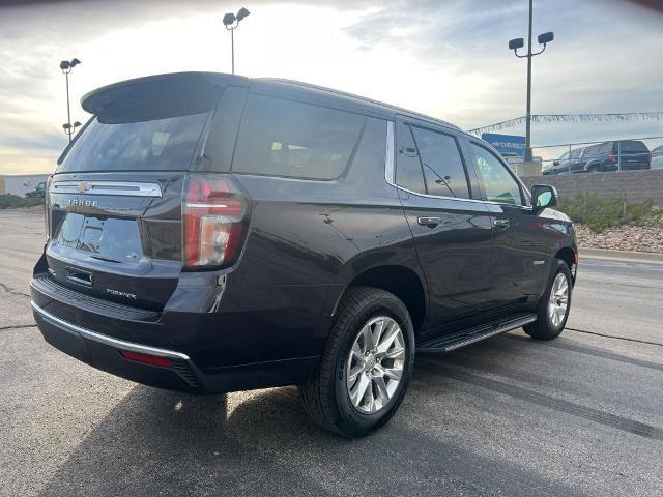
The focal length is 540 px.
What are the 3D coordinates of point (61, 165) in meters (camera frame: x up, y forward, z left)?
(0.54, 3.46, 1.74)

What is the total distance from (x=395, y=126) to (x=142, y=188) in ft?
5.57

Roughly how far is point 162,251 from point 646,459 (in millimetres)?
2816

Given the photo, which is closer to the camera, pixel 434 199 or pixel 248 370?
pixel 248 370

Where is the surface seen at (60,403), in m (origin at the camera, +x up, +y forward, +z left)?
(-1.02, 3.55, 1.79)

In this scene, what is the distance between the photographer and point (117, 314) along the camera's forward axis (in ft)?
8.57

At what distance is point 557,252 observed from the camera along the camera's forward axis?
17.7 feet

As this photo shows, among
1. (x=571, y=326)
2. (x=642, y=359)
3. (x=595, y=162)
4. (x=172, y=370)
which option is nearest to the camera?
(x=172, y=370)

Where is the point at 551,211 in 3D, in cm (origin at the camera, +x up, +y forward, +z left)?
(37, 538, -220)

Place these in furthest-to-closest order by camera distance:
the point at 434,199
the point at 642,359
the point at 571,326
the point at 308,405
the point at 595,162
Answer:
the point at 595,162, the point at 571,326, the point at 642,359, the point at 434,199, the point at 308,405

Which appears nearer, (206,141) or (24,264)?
(206,141)

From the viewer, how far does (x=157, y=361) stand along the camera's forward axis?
2.49 metres

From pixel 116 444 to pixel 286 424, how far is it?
96 cm

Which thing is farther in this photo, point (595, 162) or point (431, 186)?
point (595, 162)

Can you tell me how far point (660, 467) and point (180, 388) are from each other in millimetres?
2538

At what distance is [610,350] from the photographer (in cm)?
508

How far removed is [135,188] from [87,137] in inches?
36.8

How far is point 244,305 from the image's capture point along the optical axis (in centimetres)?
250

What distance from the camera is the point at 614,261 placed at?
1345 cm

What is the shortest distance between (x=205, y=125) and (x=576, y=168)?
26.0 metres

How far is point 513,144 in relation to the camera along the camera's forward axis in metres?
27.8

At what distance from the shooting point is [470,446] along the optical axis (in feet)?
10.0

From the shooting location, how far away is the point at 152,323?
248 cm
